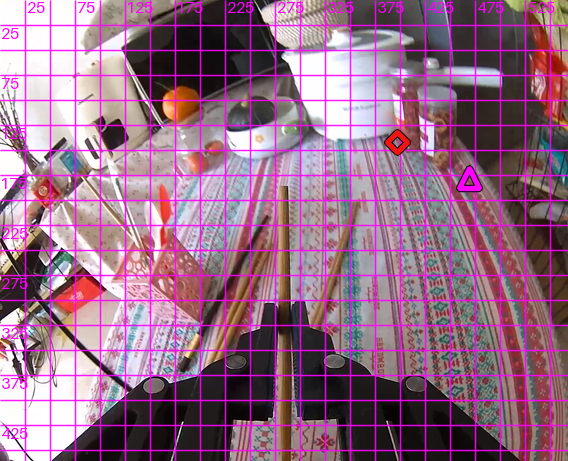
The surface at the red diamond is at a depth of 42cm.
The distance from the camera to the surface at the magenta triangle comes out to 32cm.
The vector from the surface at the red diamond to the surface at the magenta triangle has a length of 15cm.
